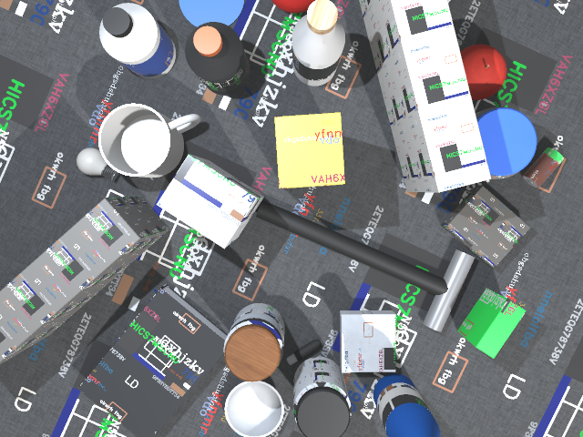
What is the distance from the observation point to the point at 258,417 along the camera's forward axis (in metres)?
0.839

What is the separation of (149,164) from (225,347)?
0.918 ft

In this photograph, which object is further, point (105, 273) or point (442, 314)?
point (442, 314)

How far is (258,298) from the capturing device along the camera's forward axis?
2.740 ft

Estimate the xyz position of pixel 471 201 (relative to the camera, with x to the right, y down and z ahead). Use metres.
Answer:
(0.236, -0.022, 0.796)

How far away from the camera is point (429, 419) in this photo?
2.273 ft

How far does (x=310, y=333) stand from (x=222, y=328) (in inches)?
4.78

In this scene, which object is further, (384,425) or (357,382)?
(357,382)

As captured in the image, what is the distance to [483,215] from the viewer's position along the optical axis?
0.797 m

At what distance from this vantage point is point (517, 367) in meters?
0.837

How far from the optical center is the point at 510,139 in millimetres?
720

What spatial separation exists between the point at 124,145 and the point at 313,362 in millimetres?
390

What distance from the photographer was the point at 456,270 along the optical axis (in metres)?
0.806

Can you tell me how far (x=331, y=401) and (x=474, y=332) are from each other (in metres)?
0.214

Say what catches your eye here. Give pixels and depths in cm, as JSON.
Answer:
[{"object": "box", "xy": [485, 226], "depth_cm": 79.8}, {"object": "jar", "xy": [255, 342], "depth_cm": 70.0}, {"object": "bottle", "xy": [218, 58], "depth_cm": 67.7}]

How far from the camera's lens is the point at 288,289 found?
2.737ft

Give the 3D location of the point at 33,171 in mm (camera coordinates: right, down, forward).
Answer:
(-356, -65, 829)

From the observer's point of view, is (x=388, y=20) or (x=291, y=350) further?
(x=291, y=350)
